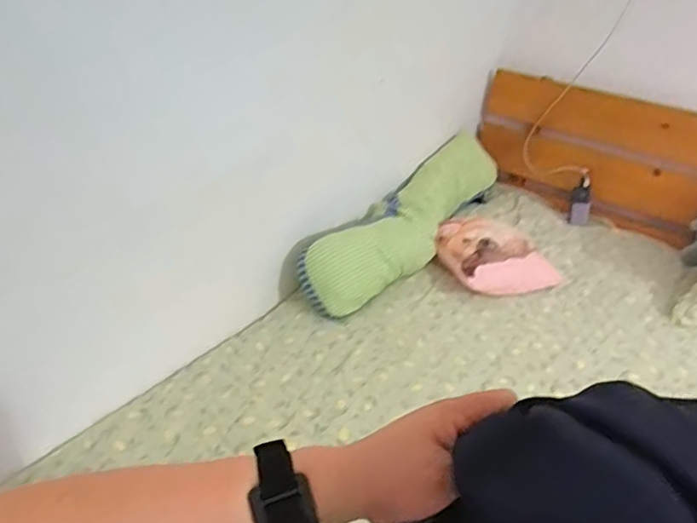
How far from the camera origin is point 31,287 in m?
0.835

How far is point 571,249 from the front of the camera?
5.419ft

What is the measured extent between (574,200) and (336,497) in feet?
5.256

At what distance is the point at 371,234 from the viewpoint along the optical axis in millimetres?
1414

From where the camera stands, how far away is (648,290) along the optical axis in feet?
4.876

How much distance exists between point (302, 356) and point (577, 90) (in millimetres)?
1151

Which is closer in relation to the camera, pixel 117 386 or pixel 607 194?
pixel 117 386

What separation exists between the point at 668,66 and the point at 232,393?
1.425m

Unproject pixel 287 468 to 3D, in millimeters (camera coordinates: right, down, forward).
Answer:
(-37, 128, 362)

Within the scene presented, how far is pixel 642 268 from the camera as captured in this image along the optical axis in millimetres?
1594

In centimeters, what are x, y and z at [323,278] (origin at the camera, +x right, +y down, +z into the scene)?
(-5.6, 3.7, 132.0)

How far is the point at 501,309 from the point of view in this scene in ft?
4.569

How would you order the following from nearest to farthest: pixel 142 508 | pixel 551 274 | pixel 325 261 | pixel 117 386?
pixel 142 508 → pixel 117 386 → pixel 325 261 → pixel 551 274

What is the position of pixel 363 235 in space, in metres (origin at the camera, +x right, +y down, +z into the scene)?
(0.035, -0.062, 1.400)

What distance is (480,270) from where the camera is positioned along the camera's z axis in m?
1.416

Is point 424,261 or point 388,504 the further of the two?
point 424,261

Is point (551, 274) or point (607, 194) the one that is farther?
point (607, 194)

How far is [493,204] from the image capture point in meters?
1.866

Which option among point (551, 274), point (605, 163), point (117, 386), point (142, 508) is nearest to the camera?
point (142, 508)

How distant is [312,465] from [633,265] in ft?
4.837

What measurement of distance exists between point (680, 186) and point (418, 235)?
79.4cm

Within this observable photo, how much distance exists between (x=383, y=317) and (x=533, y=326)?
347 mm

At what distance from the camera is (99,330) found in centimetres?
97.3
